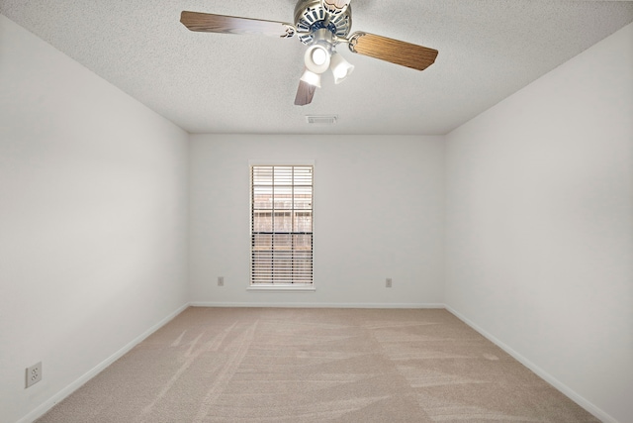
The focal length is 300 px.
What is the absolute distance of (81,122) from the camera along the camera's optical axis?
95.7 inches

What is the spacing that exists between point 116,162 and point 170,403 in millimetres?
2120

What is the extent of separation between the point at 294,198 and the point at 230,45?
2.63 metres

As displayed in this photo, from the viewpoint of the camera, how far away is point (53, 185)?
7.11ft

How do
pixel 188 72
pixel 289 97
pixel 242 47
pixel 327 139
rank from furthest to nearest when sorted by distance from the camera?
pixel 327 139, pixel 289 97, pixel 188 72, pixel 242 47

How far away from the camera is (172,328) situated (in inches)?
142

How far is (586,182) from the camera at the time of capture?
7.11 feet

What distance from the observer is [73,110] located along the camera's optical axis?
2.35 meters

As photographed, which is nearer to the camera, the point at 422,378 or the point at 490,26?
the point at 490,26

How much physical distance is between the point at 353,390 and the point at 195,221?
3.19m

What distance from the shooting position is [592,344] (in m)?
2.09

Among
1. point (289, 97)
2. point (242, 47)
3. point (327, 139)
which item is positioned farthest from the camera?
point (327, 139)

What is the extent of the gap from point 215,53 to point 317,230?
2760 mm

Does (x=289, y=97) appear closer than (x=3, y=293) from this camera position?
No

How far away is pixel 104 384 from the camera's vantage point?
2.43 m

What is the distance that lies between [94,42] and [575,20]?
10.1 feet

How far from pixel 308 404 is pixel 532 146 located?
9.26 feet

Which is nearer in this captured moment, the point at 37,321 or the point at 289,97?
the point at 37,321

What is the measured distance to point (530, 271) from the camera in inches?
106

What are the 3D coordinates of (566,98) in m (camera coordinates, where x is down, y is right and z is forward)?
(-0.86, 1.91, 2.32)

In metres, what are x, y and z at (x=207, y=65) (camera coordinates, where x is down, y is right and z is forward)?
(-1.13, -0.85, 2.37)

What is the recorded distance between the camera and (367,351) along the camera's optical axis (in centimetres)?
302

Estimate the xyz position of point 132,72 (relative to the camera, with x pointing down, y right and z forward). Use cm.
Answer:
(-114, -152, 251)
